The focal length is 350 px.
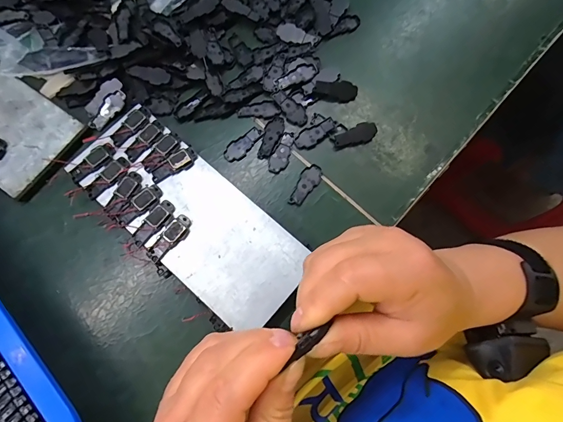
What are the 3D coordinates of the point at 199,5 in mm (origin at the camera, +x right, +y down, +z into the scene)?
(-76, -191, 325)

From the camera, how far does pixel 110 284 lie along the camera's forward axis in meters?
0.266

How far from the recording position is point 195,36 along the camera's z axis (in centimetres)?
32.5

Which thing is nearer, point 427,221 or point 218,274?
point 218,274

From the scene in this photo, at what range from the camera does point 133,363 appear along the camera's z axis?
9.94 inches

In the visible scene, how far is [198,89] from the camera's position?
312 millimetres

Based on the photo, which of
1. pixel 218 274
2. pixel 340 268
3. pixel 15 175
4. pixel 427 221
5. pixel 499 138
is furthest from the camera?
pixel 427 221

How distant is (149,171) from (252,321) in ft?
0.462

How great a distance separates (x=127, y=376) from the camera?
0.818 ft

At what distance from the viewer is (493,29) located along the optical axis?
1.174ft

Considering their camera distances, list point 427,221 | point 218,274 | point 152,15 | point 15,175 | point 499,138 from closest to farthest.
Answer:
point 218,274, point 15,175, point 152,15, point 499,138, point 427,221

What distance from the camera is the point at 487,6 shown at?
0.352 m

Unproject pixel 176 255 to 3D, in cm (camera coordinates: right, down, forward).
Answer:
(-7.8, 3.3, 25.9)

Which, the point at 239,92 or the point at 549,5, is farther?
the point at 549,5

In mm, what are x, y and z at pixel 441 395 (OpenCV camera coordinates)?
(98, 113, 213)

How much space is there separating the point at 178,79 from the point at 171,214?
129 mm

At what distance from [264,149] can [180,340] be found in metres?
0.165

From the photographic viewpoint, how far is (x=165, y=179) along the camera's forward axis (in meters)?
0.276

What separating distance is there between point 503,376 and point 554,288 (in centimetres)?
7.3

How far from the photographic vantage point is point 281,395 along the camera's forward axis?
16.8cm

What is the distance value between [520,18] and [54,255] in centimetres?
48.7

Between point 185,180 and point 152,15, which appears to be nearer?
point 185,180

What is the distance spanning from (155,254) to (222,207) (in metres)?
0.060
